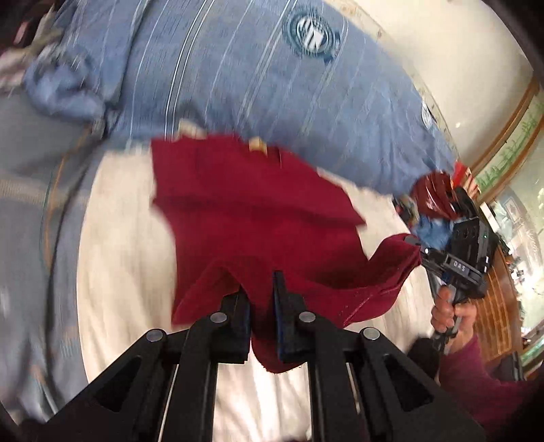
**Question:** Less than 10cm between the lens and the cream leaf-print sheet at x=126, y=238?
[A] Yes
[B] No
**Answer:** B

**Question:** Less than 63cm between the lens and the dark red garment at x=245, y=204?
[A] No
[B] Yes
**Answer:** B

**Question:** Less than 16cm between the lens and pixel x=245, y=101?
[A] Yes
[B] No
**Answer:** B

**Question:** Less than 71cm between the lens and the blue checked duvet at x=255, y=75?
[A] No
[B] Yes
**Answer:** B

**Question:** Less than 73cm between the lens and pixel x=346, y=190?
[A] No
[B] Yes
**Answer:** B

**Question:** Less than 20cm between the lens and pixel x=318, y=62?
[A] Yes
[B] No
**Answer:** B

